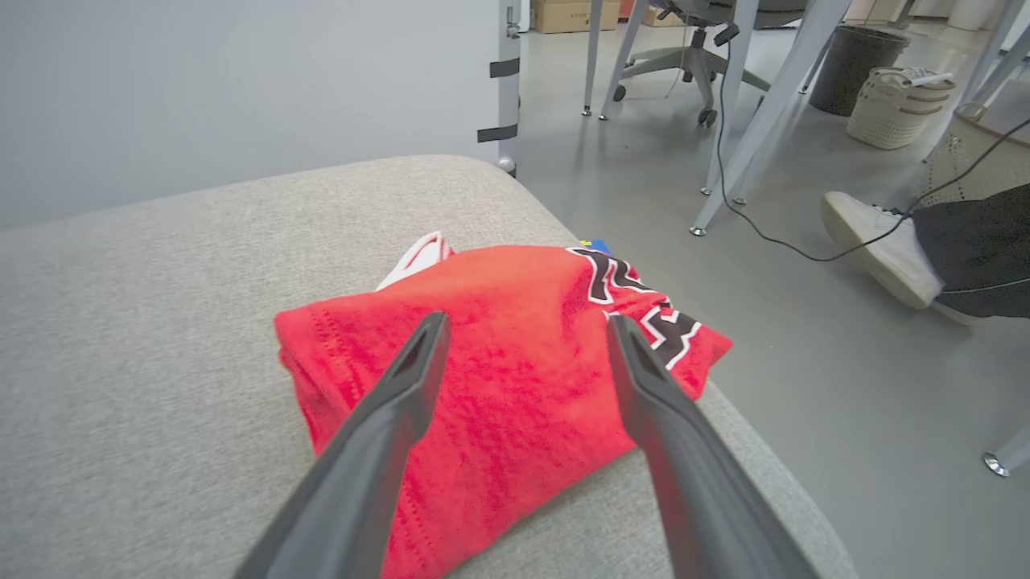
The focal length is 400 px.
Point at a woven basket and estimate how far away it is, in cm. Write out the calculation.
Pixel: (896, 114)
Edge pixels: (887, 150), (913, 68)
Span in pixels = √((913 − 887)² + (150 − 68)²) = 86 px
Actual span ≈ 32.0 cm
Distance = focal length × actual span ÷ span in pixels = 400 × 32.0 ÷ 86 = 148.8 cm
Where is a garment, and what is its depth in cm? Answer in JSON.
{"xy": [499, 378], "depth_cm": 16.8}
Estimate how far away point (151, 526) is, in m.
0.149
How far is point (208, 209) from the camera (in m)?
0.323
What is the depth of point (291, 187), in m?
0.356
